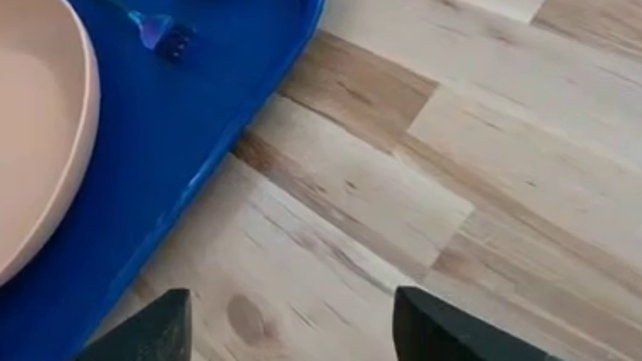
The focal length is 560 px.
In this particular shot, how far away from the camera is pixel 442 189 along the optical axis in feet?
0.893

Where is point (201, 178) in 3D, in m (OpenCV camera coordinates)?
(-0.065, -0.001, 0.296)

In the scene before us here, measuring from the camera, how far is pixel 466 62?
0.291 metres

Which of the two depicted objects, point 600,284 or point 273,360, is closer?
point 600,284

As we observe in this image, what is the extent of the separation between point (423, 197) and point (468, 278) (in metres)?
0.043

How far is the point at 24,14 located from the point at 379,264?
32.2 centimetres

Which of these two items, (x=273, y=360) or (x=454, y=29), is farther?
(x=454, y=29)

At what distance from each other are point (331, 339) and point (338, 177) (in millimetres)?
83

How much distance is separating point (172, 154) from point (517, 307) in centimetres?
20.8

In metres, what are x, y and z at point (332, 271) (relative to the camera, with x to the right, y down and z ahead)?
(0.005, 0.045, 0.276)

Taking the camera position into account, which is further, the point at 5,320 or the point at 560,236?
the point at 5,320

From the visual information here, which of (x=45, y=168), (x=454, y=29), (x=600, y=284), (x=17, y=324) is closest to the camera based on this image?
(x=600, y=284)

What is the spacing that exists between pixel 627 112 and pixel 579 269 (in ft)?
0.236

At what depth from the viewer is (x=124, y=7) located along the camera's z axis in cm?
39.4

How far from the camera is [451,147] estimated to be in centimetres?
27.8

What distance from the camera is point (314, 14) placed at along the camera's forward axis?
30.7 cm

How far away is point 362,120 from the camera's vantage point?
300 mm

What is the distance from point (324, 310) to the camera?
0.886 ft

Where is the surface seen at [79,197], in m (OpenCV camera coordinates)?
(-0.159, 0.011, 0.349)

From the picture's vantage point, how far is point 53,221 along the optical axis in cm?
31.4

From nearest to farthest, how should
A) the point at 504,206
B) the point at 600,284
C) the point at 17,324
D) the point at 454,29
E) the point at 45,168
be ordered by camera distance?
the point at 600,284 < the point at 504,206 < the point at 454,29 < the point at 17,324 < the point at 45,168

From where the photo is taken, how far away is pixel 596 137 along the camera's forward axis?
0.845 ft

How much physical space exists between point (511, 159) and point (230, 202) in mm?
145
